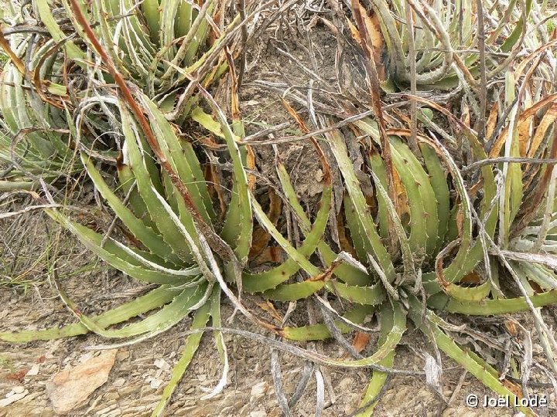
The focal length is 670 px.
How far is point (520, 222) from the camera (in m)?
0.970
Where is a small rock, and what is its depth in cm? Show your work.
Position in the image: (79, 382)
Opposite edges: (52, 402), (116, 351)
Size in the image = √((116 − 52)² + (402 − 351)²) = 82 px
Real size ≈ 11.5 cm
Depth = focal length × real size ÷ size in the image = 670 × 11.5 ÷ 82 = 94.0 cm
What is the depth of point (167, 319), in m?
0.970
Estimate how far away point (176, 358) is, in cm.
98.1
